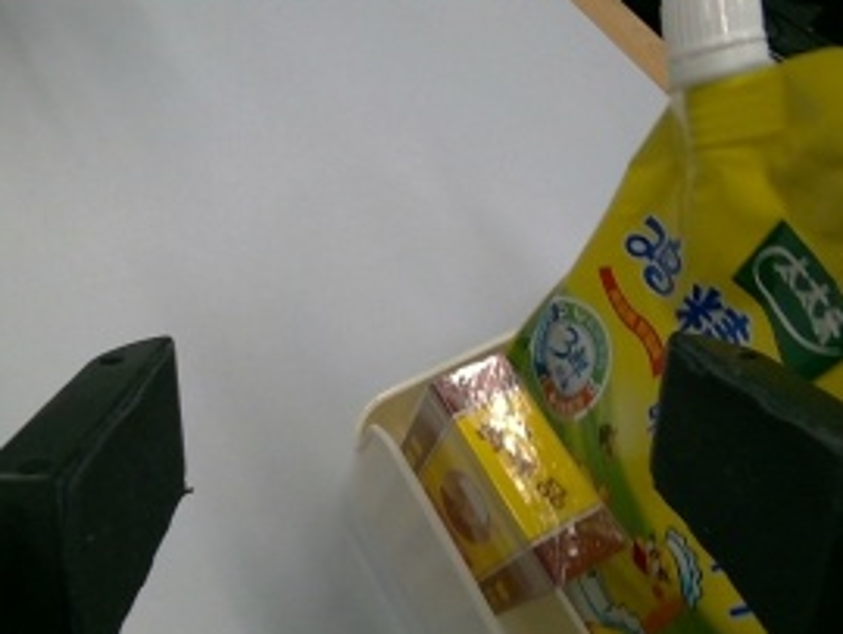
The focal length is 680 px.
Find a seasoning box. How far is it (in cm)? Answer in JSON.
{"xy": [532, 523], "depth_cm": 16.8}
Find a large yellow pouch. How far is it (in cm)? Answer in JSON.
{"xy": [807, 238], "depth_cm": 14.2}
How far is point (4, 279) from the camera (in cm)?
31.3
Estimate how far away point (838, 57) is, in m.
0.13
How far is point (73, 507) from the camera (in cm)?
6.6
